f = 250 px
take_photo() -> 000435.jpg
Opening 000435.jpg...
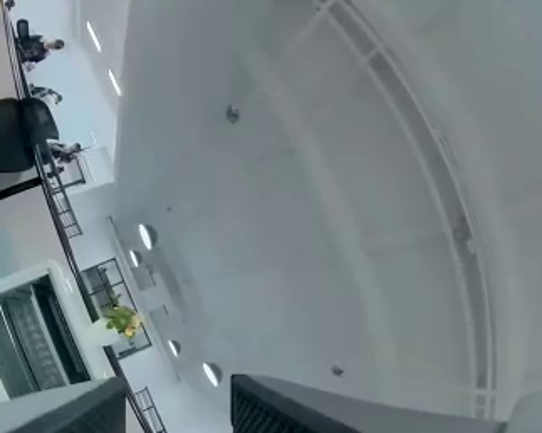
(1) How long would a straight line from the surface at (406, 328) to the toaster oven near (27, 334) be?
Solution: The toaster oven near (27, 334) lies at a distance from the surface at (406, 328) of about 3.23 meters.
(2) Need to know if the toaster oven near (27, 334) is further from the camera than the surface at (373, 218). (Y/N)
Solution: N
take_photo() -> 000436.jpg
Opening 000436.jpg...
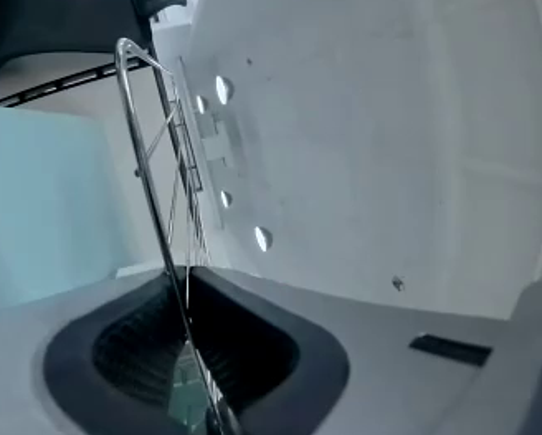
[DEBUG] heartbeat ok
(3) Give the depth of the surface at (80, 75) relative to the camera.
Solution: The surface at (80, 75) has a depth from the camera of 0.58 meters.
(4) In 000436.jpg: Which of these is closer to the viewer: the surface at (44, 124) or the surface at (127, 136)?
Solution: Of the two, the surface at (44, 124) and the surface at (127, 136), the one nearest the camera is the surface at (44, 124).
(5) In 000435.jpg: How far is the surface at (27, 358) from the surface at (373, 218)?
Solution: In the real scene, the surface at (27, 358) and the surface at (373, 218) are separated by 2.91 meters, point to point.
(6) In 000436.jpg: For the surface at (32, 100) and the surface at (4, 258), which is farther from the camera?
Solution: Depth comparison of the surface at (32, 100) and the surface at (4, 258): the farther is the surface at (32, 100).
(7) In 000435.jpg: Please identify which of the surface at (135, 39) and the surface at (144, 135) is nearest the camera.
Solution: Of the surface at (144, 135) and the surface at (135, 39), the one nearer the lens is the surface at (135, 39).
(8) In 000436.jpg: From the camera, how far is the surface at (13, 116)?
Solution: From where the picture was taken, the surface at (13, 116) is about 0.21 meters away.
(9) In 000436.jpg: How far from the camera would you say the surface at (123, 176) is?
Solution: From the lens, the surface at (123, 176) is about 0.77 meters away.
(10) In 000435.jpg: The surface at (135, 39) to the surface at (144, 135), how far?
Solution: distance from the surface at (135, 39) to the surface at (144, 135) is roughly 1.85 meters
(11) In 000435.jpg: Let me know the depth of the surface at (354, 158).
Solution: From the lens, the surface at (354, 158) is about 2.70 meters away.
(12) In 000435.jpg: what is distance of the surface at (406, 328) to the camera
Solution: The estimated depth of the surface at (406, 328) from the camera is 2.66 meters.
